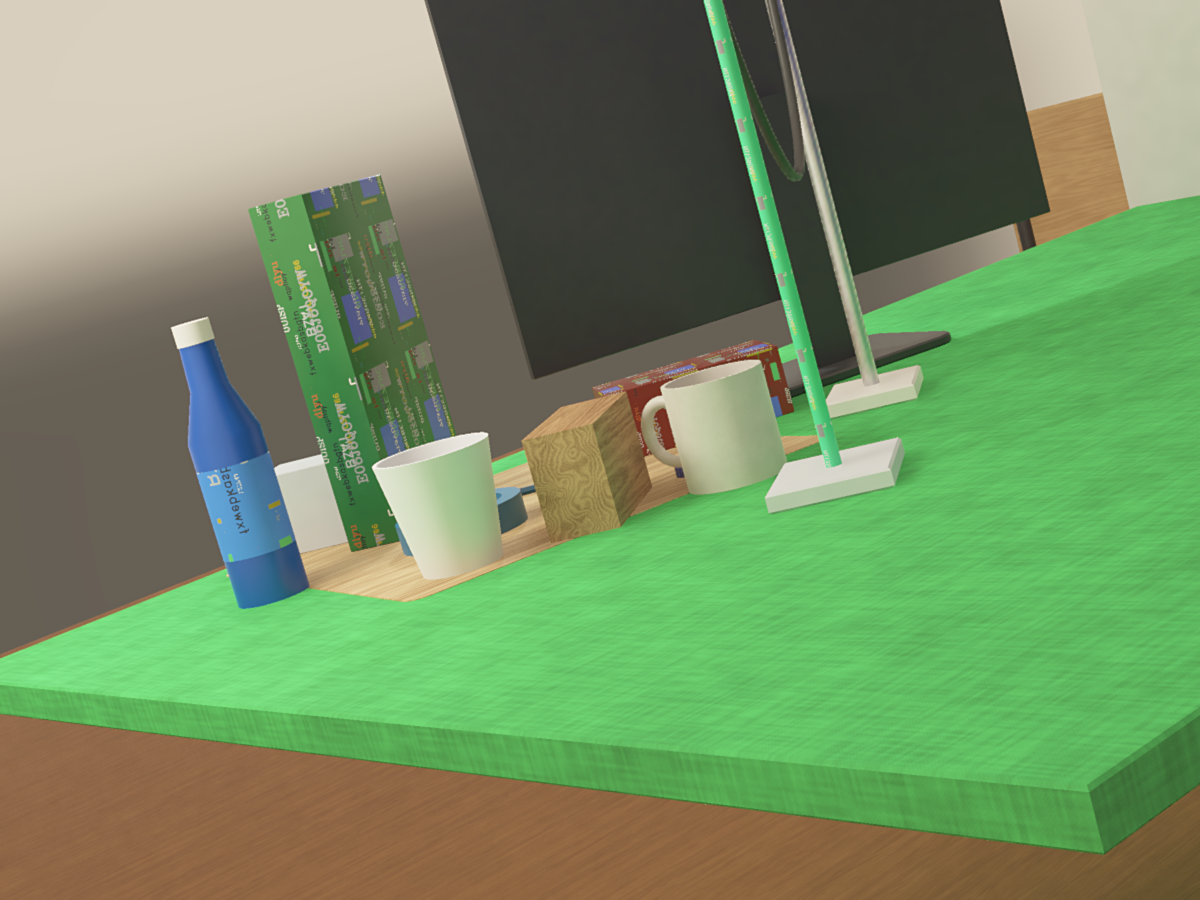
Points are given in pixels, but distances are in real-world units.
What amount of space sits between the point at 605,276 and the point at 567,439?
43.6 cm

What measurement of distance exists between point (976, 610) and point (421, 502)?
55.6 cm

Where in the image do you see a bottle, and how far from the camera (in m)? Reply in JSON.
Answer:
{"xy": [237, 478], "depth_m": 1.577}

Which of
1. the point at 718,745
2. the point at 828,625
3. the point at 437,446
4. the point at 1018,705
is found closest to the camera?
the point at 1018,705

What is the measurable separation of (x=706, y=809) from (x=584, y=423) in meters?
1.632

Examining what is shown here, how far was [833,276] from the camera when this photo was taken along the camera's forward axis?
1974mm

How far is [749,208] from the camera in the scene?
196.5 centimetres

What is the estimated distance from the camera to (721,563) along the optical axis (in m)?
1.301

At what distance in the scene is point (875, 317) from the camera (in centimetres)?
232.2

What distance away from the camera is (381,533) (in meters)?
1.713

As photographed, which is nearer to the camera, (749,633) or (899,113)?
(749,633)

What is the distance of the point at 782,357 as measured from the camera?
220.3cm

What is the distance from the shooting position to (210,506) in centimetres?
159.2

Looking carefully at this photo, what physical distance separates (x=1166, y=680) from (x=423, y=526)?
738 mm

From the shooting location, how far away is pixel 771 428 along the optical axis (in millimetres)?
1544

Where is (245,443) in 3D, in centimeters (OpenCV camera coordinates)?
(-28.1, -0.5, 157.9)

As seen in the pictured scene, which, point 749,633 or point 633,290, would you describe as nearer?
point 749,633

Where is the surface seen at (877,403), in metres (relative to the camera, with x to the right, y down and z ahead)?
(0.238, -0.040, 1.710)

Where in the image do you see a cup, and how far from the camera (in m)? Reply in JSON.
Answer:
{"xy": [445, 504], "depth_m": 1.482}
